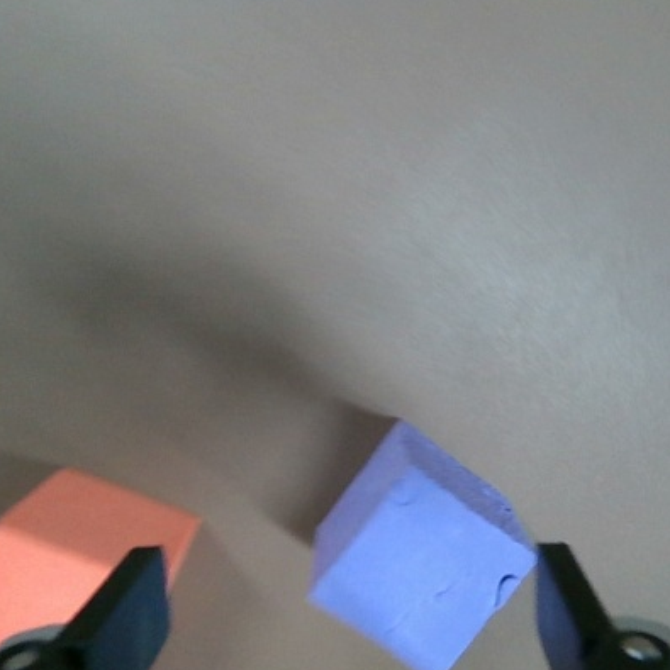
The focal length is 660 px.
If you packed items into a bag while scanning the picture left to right, would the orange block at pixel (x=46, y=555) go in after the purple block at pixel (x=423, y=550)? No
To crop away whatever lies beyond the orange block at pixel (x=46, y=555), on the side opposite the purple block at pixel (x=423, y=550), which edge of the image would you trim, right or left? Left
